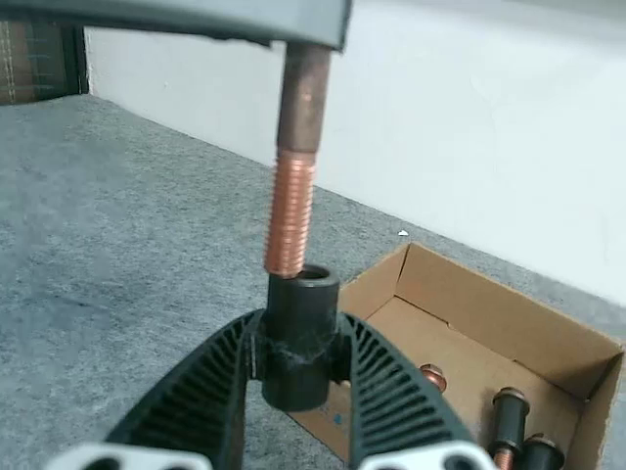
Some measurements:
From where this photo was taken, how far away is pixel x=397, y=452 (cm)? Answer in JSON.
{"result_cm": 7.7}
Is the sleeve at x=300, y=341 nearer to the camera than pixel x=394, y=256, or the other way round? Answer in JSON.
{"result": "sleeve at x=300, y=341"}
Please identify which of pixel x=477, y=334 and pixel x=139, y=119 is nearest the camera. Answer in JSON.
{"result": "pixel x=477, y=334"}
